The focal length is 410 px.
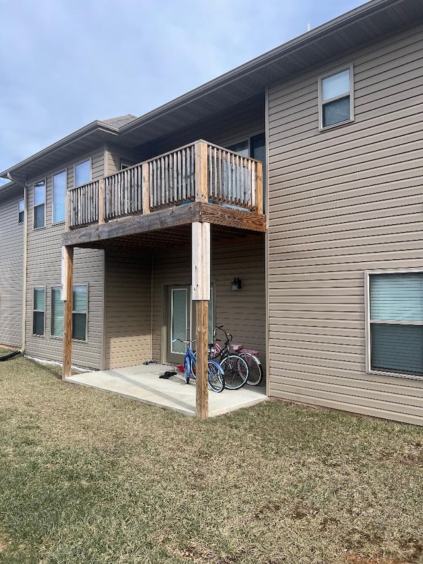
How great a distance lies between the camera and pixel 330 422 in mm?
5535

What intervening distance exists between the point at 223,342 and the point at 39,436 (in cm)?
432

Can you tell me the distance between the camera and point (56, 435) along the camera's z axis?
5.14 m

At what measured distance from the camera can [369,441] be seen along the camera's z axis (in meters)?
4.84

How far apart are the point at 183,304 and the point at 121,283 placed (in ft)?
5.29

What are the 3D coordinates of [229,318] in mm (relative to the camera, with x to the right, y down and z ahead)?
(379, 758, 8609)

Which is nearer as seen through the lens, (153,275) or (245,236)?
(245,236)

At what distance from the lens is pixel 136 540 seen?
286cm

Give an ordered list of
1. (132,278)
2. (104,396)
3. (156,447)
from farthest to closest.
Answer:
(132,278), (104,396), (156,447)

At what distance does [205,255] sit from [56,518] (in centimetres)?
376

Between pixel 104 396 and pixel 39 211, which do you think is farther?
pixel 39 211

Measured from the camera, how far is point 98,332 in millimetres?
9898

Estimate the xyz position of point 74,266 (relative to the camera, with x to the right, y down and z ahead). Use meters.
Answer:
(-3.64, -0.40, 10.95)

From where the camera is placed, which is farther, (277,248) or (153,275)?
(153,275)

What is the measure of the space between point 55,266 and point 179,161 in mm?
6748

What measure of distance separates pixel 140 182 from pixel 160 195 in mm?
734

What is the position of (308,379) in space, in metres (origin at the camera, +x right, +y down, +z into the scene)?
(1.50, 1.52, 6.39)

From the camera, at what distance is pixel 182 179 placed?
6418mm

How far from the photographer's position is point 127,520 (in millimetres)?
3131

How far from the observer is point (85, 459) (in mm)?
4359

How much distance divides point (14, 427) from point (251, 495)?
3523 millimetres

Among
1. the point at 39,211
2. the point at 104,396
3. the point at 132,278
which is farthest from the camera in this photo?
the point at 39,211

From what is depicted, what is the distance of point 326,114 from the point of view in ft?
20.9
